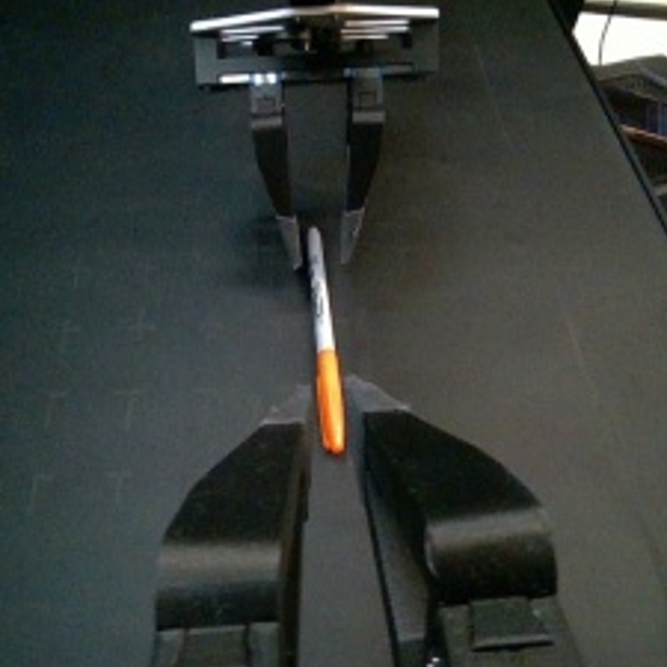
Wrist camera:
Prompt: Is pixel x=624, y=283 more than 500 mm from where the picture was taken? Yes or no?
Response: No

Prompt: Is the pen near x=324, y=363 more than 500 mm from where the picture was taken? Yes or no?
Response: No

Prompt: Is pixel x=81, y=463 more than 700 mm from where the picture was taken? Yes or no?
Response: No

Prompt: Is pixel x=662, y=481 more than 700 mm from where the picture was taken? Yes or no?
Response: No

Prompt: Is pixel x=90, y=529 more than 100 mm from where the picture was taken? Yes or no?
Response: Yes

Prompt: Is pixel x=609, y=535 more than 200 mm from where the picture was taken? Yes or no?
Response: Yes

